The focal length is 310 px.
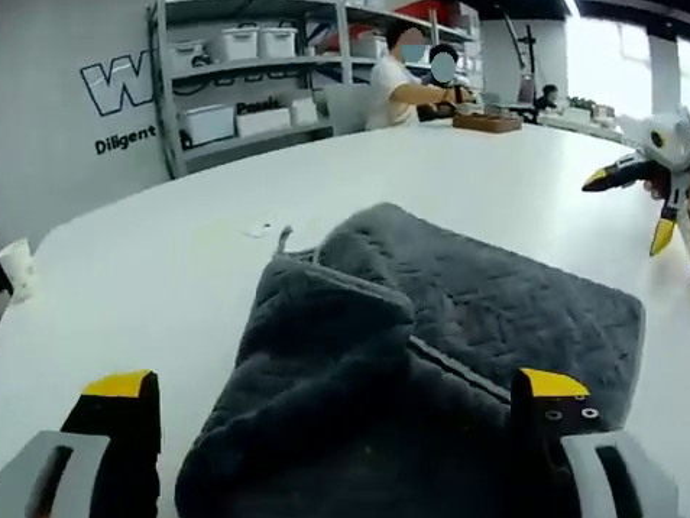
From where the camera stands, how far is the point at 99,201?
5.962 feet

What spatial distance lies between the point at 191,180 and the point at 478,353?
0.849 m

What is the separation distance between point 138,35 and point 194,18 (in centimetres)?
49.6

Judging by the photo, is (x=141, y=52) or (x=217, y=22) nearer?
(x=141, y=52)

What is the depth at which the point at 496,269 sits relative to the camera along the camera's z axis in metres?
0.285

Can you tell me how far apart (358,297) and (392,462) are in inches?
3.79

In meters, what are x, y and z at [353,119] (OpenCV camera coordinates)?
(0.060, -0.863, 1.762)

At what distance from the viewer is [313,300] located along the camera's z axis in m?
0.185

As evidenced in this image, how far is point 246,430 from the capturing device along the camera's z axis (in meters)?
0.131

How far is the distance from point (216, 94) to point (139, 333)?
261.7 centimetres

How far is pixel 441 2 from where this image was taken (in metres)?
3.579

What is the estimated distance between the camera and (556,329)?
0.665 feet

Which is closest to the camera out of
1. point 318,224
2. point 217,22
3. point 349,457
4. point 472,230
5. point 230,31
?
point 349,457

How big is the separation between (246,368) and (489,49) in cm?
668.7

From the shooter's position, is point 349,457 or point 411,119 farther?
point 411,119

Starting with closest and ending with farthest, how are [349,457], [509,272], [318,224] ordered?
[349,457]
[509,272]
[318,224]

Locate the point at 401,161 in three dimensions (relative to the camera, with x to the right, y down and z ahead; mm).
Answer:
(139, -236, 713)

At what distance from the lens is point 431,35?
2.902 meters

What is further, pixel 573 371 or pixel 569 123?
pixel 569 123

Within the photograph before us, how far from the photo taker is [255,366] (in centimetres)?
17.6

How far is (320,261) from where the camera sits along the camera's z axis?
0.304 metres

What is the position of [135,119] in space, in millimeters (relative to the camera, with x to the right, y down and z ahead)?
(-1649, -1079, 1810)

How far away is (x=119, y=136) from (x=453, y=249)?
2.542 m
